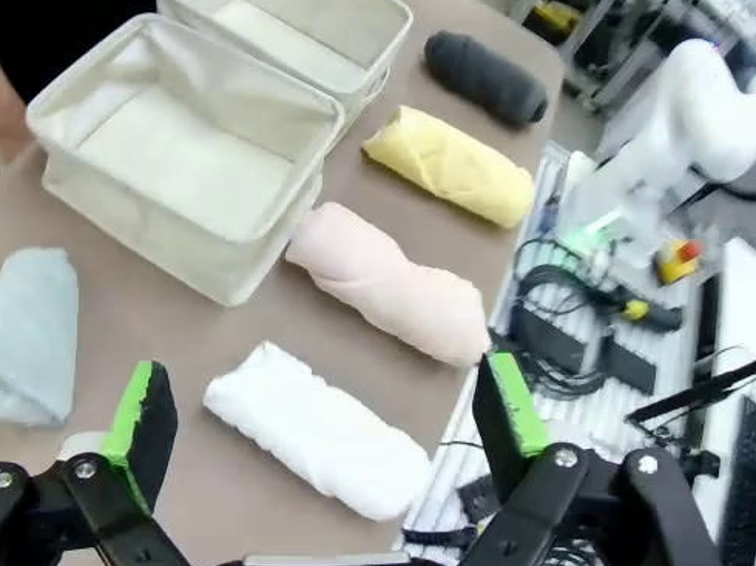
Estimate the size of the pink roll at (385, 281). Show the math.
Real span ≈ 24.2 cm
Endpoints: (298, 229), (490, 344)
Span in pixels = sqrt((490 - 298)^2 + (344 - 229)^2) = 224 px
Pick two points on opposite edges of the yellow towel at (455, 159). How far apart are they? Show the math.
Real span ≈ 8.6 cm
Endpoints: (437, 194), (468, 136)
Span in pixels = sqrt((468 - 437)^2 + (194 - 136)^2) = 66 px
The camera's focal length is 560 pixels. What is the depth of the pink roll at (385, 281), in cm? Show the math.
Depth = focal length * real span / span in pixels = 560 * 24.2 / 224 = 60.5 cm
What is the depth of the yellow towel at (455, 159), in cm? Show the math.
Depth = focal length * real span / span in pixels = 560 * 8.6 / 66 = 73.0 cm
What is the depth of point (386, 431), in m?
0.499
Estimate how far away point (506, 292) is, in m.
0.870
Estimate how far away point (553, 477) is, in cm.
9.2
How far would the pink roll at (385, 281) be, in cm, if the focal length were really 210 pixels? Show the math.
Depth = focal length * real span / span in pixels = 210 * 24.2 / 224 = 22.7 cm
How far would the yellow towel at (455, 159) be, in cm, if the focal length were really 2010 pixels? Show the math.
Depth = focal length * real span / span in pixels = 2010 * 8.6 / 66 = 261.9 cm
